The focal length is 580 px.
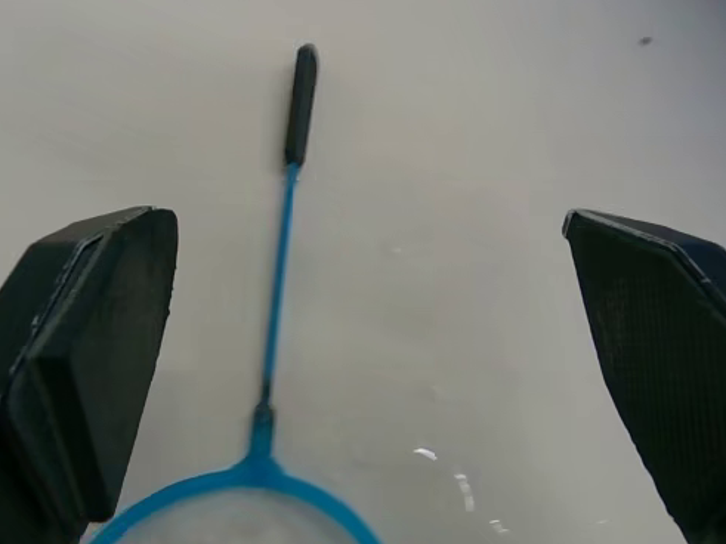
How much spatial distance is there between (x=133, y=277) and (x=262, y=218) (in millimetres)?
68

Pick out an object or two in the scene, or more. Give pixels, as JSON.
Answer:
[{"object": "net", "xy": [266, 386]}]

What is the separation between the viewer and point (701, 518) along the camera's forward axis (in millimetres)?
70

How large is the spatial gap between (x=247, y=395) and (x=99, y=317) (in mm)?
64

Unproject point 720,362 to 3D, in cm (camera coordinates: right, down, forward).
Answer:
(3.9, 1.0, 6.6)

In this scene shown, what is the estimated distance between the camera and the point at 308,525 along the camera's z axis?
117mm

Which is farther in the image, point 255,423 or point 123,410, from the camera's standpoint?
point 255,423

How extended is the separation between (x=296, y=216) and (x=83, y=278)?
80mm

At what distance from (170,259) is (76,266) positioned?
28mm

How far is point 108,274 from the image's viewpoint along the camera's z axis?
0.221 feet

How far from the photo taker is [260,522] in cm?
11.6

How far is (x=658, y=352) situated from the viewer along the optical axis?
7.6 centimetres

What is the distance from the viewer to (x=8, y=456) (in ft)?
0.185

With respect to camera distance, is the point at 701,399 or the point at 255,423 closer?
the point at 701,399

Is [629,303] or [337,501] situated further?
[337,501]

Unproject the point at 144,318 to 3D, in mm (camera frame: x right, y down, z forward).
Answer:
(-31, 6, 81)

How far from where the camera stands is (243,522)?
11.6cm

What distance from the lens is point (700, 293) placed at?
0.226 ft
